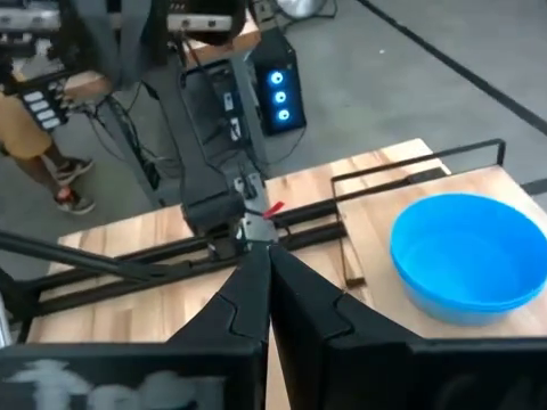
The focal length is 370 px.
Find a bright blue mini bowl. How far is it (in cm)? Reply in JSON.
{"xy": [470, 251], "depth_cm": 34.3}
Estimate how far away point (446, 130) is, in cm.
201.5
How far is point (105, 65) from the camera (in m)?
0.24
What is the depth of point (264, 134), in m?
2.39
